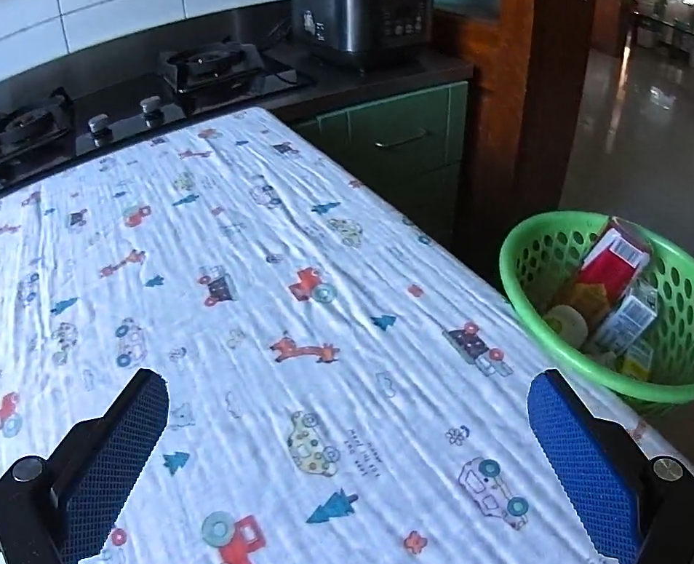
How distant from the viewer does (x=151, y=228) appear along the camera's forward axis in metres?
0.455

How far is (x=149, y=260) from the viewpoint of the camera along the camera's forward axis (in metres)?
0.414

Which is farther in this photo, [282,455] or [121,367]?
[121,367]

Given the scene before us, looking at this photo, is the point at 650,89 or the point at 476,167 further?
the point at 650,89

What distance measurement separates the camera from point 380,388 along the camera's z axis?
0.302 metres

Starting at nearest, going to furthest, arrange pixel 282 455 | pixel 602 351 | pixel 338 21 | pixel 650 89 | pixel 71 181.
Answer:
pixel 282 455 → pixel 602 351 → pixel 71 181 → pixel 338 21 → pixel 650 89

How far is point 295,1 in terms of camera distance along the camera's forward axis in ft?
2.827

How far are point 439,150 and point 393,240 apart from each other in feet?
2.180

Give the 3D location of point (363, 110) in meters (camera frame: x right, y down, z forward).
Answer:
(0.032, -0.335, 0.833)

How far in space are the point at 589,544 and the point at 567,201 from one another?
6.206 ft

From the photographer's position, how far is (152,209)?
1.588 feet

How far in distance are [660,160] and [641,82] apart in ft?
5.941

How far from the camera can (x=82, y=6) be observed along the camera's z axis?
819 mm

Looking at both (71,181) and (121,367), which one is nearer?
(121,367)

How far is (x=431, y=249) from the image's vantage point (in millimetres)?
407

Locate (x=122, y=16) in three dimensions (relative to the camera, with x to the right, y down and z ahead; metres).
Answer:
(-0.579, -0.665, 0.895)

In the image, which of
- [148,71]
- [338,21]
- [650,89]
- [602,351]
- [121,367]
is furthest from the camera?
[650,89]

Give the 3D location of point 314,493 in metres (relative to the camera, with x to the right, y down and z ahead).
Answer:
(-0.019, 0.127, 0.248)

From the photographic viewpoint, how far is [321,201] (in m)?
0.477

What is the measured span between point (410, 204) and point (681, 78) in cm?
459.3

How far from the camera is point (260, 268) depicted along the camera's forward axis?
0.399m

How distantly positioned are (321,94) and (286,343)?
1.942ft

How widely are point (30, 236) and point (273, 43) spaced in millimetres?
894
